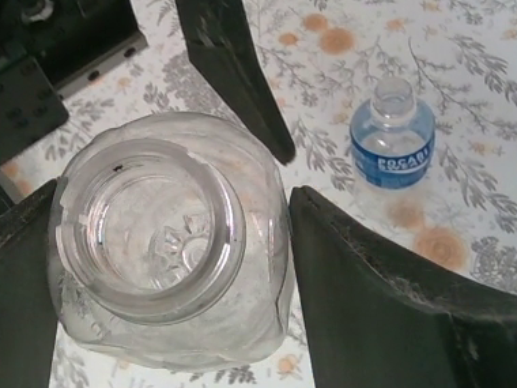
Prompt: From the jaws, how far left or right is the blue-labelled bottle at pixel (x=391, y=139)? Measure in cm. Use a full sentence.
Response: The arm's lateral step to align the jaws with the blue-labelled bottle at pixel (x=391, y=139) is 14.8 cm to the right.

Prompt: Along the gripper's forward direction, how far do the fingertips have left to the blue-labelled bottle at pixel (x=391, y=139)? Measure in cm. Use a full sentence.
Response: Along the gripper's pointing direction, the blue-labelled bottle at pixel (x=391, y=139) lies ahead of the fingertips by 16.2 cm.

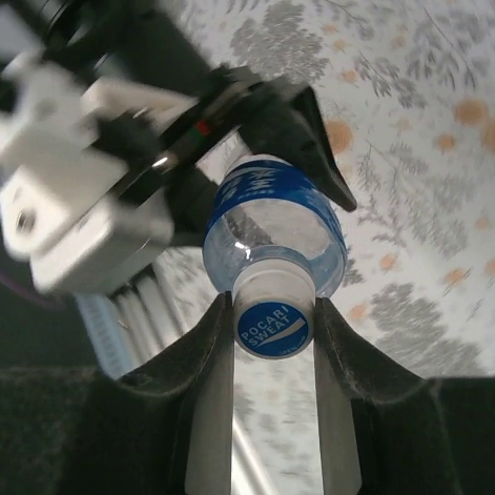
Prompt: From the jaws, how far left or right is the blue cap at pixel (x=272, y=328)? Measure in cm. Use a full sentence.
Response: The arm's lateral step to align the jaws with the blue cap at pixel (x=272, y=328) is 0.2 cm to the left.

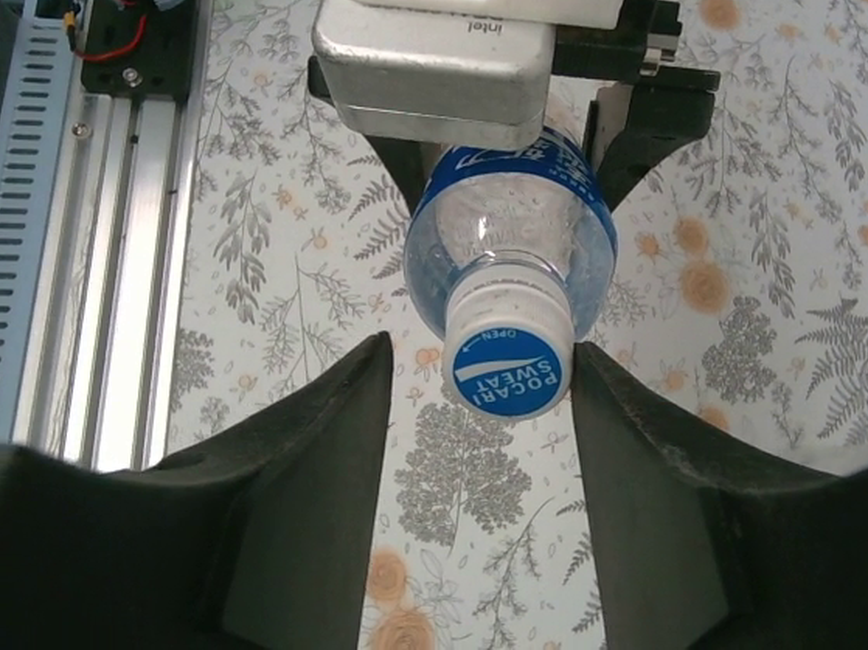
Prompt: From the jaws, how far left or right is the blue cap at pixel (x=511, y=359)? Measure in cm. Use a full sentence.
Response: The arm's lateral step to align the jaws with the blue cap at pixel (x=511, y=359) is 0.7 cm to the right.

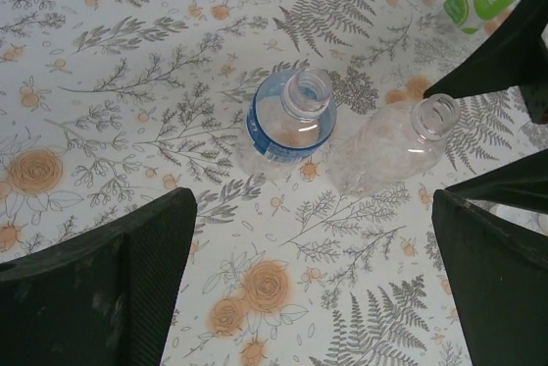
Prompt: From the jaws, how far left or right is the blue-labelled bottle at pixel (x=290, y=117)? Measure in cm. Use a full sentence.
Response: The arm's lateral step to align the jaws with the blue-labelled bottle at pixel (x=290, y=117) is 1.5 cm to the left.

